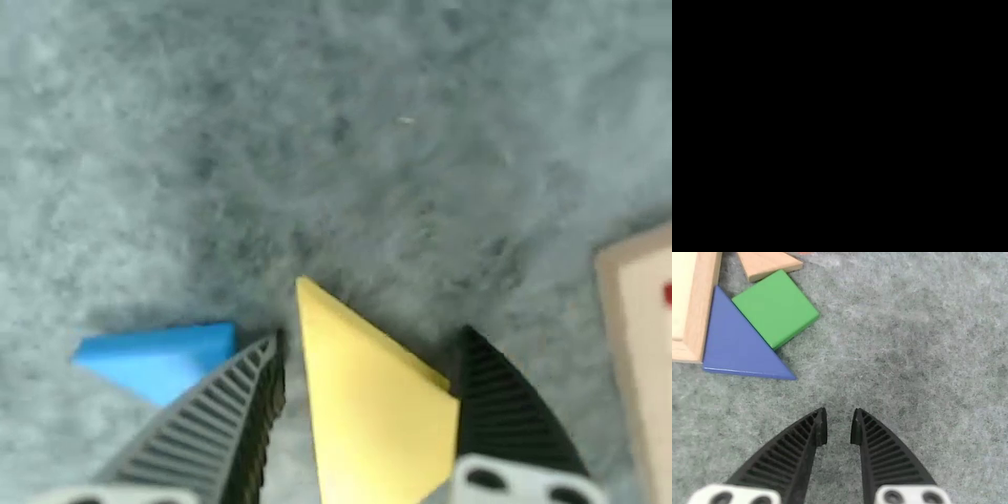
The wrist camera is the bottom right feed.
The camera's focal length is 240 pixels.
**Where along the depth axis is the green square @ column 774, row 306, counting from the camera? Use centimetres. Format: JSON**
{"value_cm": 13.7}

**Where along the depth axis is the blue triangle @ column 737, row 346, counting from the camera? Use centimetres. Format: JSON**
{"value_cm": 12.8}

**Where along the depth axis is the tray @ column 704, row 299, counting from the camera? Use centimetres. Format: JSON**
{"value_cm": 13.2}

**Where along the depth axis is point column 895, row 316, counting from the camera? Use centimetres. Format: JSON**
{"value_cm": 16.4}

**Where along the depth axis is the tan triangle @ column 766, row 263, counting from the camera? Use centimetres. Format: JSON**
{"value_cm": 14.1}

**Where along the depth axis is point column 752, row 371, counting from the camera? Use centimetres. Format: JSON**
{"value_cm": 12.7}

